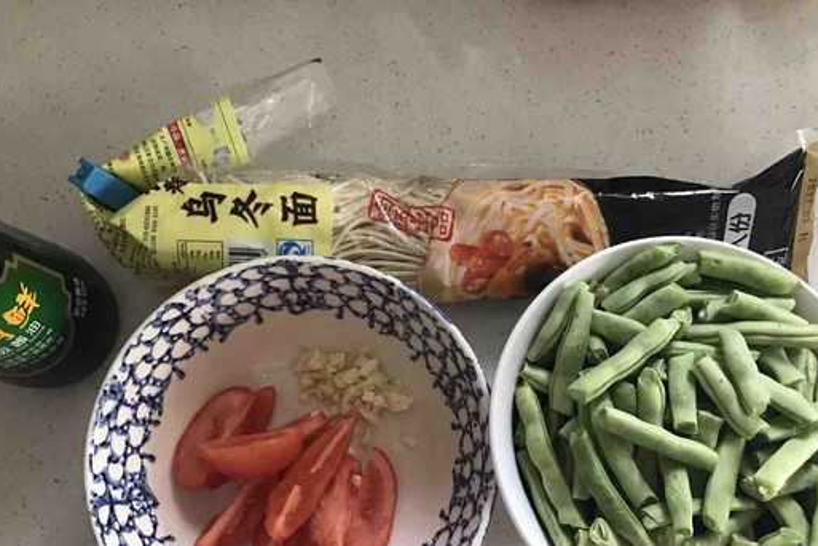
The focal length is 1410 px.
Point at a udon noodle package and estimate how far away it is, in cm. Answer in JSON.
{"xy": [458, 222], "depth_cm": 62.0}
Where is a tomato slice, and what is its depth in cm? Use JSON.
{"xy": [308, 479], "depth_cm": 59.5}
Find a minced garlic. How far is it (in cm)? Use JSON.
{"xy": [350, 383], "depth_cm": 62.8}
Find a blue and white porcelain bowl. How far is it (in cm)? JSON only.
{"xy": [257, 355], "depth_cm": 63.4}
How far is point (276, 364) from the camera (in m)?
0.637
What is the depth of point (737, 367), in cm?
55.1
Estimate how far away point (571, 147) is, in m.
0.663
